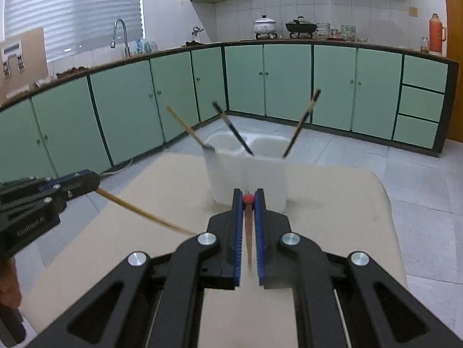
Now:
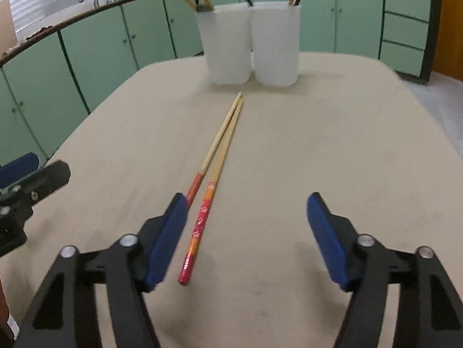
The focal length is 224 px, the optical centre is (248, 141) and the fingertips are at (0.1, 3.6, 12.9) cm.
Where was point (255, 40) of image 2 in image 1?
[250, 177]
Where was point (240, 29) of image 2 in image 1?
[237, 168]
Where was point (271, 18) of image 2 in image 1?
[263, 167]
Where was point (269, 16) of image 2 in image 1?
[262, 165]
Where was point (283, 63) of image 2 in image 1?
[274, 196]
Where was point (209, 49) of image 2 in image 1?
[212, 173]
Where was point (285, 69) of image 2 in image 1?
[275, 200]
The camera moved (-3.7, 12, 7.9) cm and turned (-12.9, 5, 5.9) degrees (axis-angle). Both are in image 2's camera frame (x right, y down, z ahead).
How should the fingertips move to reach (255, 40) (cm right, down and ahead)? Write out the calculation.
Same point in image 1: (250, 177)
Lens distortion: too large to triangulate
Depth by eye ~ 29.5 cm
Right of the camera ~ 1.0 cm
Down from the camera ~ -14.4 cm
Offset = (right, down, depth) - fingertips = (1.0, -14.4, 29.5) - (0.1, 3.6, 12.9) = (0.9, -18.0, 16.6) cm
Is that point where the fingertips would close? no
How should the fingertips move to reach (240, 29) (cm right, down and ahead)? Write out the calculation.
Same point in image 1: (237, 168)
Lens distortion: too large to triangulate
Depth by eye ~ 28.3 cm
Right of the camera ~ -1.1 cm
Down from the camera ~ -15.6 cm
Offset = (right, down, depth) - fingertips = (-1.1, -15.6, 28.3) - (0.1, 3.6, 12.9) = (-1.2, -19.2, 15.4) cm
Is that point where the fingertips would close? no
